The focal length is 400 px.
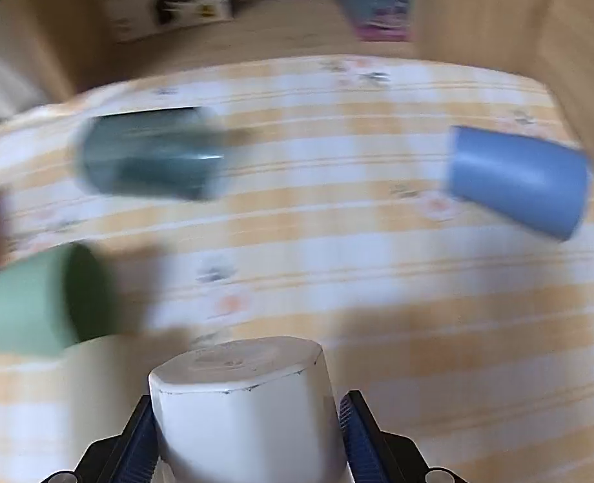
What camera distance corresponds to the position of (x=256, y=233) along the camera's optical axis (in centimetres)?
27.9

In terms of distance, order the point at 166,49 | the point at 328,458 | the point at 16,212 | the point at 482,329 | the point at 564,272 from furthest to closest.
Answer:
the point at 166,49 → the point at 16,212 → the point at 564,272 → the point at 482,329 → the point at 328,458

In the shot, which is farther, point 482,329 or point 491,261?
point 491,261

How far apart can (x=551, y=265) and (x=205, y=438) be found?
0.924ft

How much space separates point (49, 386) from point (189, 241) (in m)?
0.142

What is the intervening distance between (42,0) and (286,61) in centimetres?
27.2

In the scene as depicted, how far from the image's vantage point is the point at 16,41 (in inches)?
12.62

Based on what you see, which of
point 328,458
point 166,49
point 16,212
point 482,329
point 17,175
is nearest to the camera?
point 328,458

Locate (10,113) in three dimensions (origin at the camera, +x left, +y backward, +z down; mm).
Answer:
(342, -386, -178)

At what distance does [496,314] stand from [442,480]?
200 mm

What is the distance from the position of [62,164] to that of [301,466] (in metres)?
0.363

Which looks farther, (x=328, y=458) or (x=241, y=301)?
(x=241, y=301)

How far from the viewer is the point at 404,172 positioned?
310 mm

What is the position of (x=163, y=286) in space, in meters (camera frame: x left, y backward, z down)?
(0.090, -0.257, 0.029)

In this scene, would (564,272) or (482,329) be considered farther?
(564,272)

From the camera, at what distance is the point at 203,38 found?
50.5 cm

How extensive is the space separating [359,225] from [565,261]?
0.169 meters

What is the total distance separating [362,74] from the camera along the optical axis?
38.9 cm

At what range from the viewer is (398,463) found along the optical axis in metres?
0.075

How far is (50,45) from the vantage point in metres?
0.323

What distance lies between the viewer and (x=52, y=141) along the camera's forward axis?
0.354 m

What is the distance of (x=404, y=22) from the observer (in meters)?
0.456

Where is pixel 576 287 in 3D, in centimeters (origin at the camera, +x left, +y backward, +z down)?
(-21.6, -25.1, 2.4)
